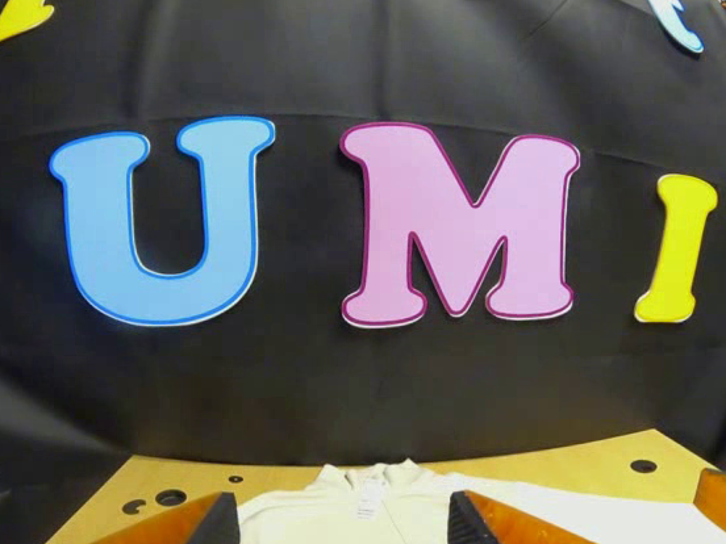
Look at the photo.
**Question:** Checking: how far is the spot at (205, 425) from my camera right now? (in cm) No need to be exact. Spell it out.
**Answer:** sixty-three centimetres

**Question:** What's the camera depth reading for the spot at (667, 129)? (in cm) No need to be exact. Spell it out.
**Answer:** fifty-three centimetres

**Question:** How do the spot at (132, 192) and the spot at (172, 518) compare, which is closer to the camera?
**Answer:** the spot at (172, 518)

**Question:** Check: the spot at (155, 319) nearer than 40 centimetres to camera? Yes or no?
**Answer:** no

